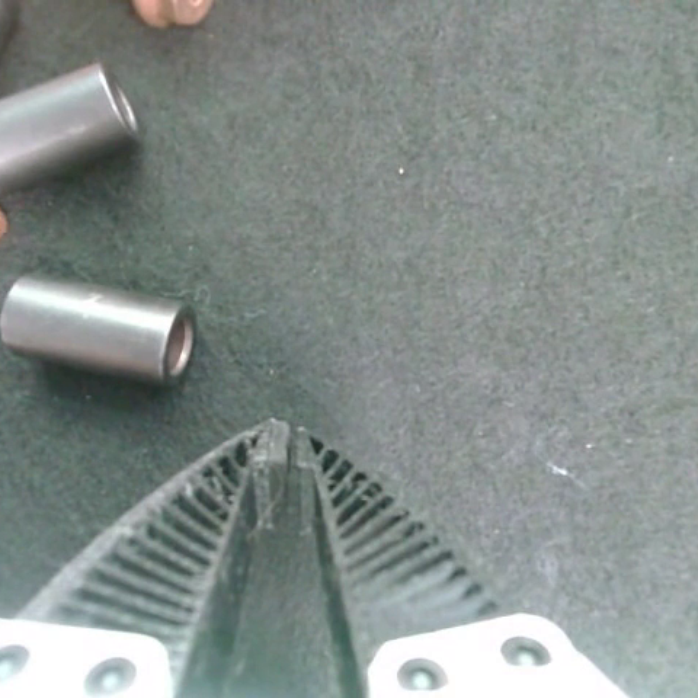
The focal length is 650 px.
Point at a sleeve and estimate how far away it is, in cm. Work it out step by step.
Position in the image: (98, 327)
Edge pixels: (88, 370), (105, 286)
Span in pixels = sqrt((105 - 88)^2 + (370 - 286)^2) = 86 px
Physical span: about 1.8 cm
Depth = focal length * physical span / span in pixels = 650 * 1.8 / 86 = 13.6 cm
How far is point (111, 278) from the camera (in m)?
0.150
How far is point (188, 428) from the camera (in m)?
0.144
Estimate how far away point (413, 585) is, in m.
0.089
